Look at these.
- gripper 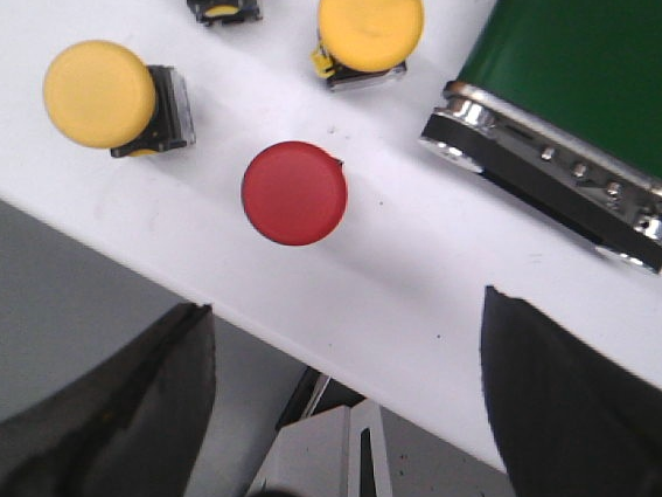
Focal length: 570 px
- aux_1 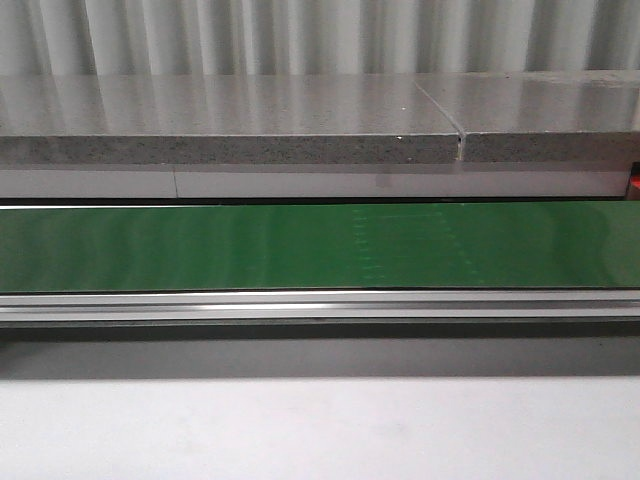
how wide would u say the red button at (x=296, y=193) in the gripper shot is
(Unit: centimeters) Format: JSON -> {"answer_cm": 3.8}
